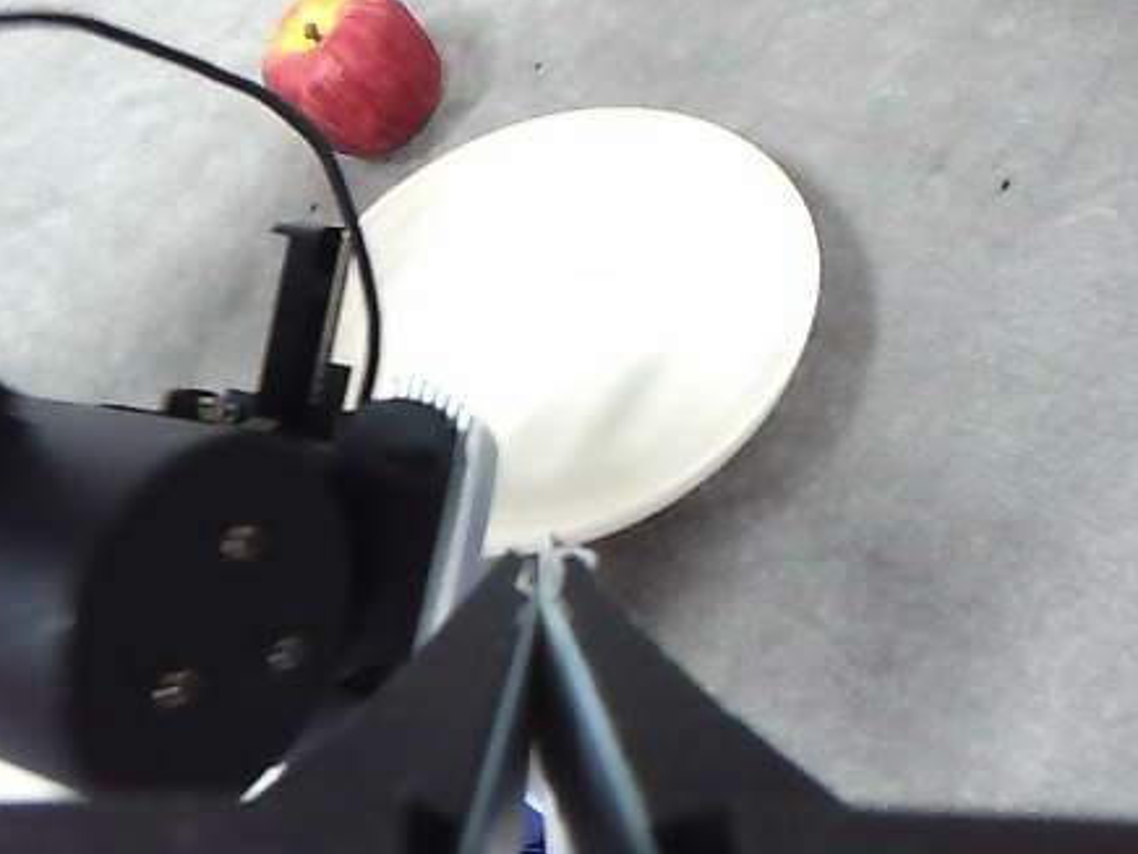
Q1. What's the depth to the apple? [mm] Tell me briefly.
A1. From the viewpoint of this photo, the apple is 494 mm away.

Q2. Set the gripper width for the apple: how wide is it? [mm] Tell me briefly.
A2. In reality, the apple is 75 mm wide.

Q3. Quick check: width of the plate? [mm] Tell me briefly.
A3. The plate has a width of 153 mm.

